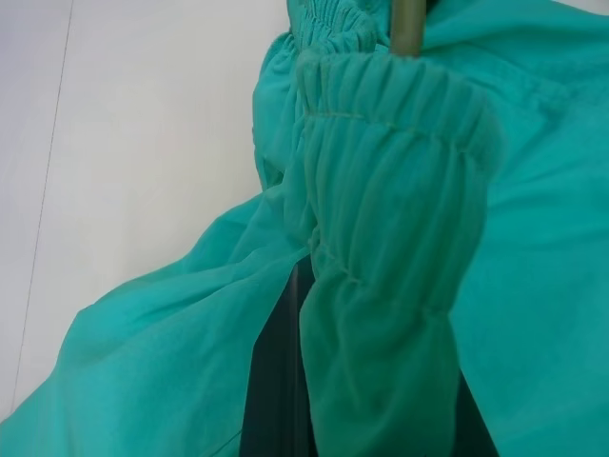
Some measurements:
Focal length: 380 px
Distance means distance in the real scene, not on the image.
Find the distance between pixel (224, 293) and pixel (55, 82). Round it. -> 13 inches
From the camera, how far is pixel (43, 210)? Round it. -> 10 inches
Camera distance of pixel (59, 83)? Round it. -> 13 inches
